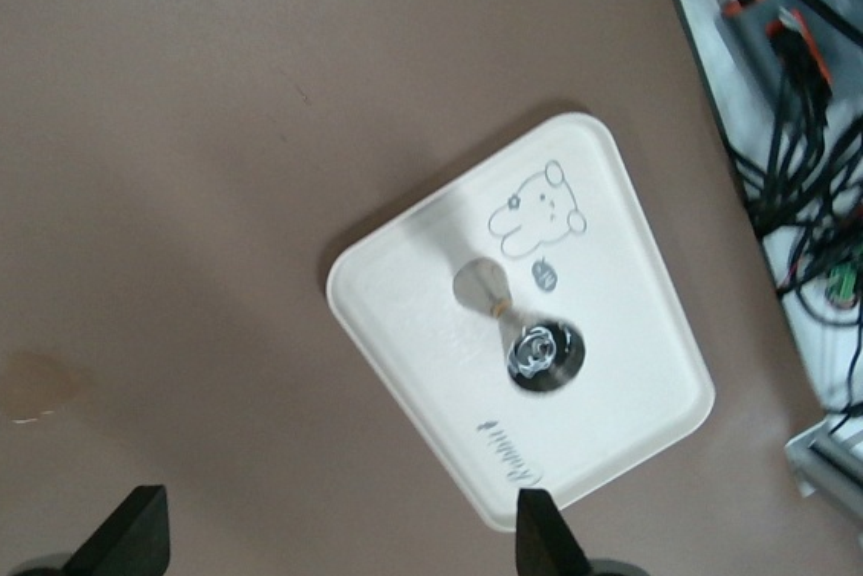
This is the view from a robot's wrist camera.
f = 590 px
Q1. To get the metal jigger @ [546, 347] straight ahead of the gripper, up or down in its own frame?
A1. up

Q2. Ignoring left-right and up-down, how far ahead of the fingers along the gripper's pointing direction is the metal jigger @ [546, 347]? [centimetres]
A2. 16.9

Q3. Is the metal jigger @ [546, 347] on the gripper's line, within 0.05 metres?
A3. No

